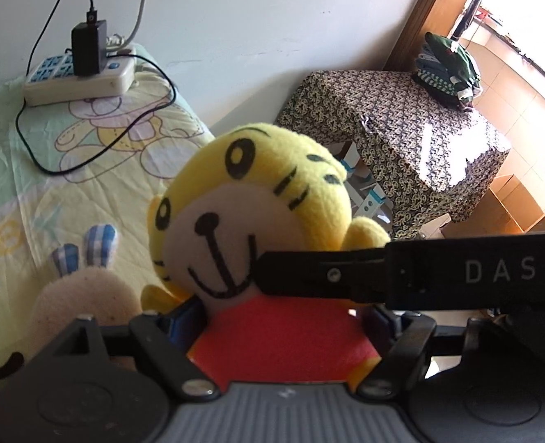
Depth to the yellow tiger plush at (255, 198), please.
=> ~11.3 cm
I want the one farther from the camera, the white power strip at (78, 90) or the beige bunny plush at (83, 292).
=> the white power strip
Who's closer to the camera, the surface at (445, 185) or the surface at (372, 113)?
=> the surface at (445, 185)
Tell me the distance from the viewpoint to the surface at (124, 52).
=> ~34.2 cm
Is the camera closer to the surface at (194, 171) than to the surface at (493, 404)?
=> no
